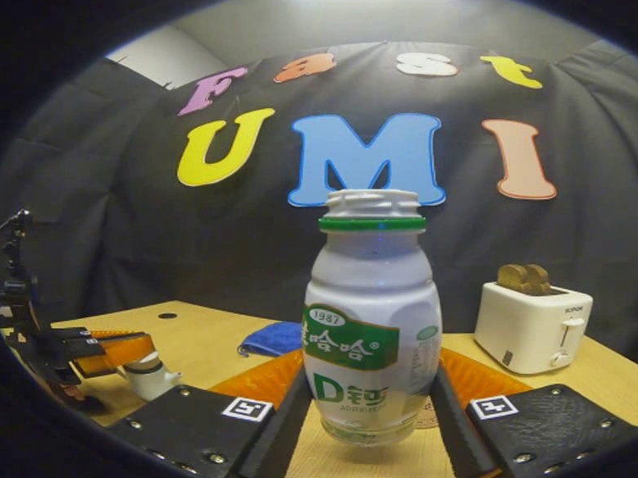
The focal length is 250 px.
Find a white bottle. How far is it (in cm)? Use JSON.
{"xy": [372, 330], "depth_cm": 8.5}
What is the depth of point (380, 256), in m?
0.088
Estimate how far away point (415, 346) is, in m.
0.091
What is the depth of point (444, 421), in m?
0.080
